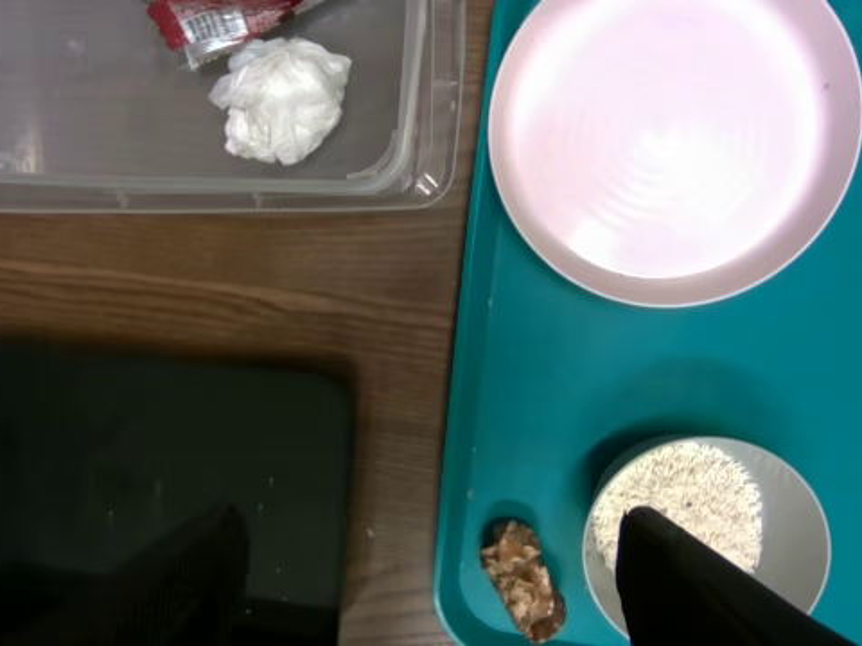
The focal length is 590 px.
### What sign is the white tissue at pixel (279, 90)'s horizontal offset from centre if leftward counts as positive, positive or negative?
positive

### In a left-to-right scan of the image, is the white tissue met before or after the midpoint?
before

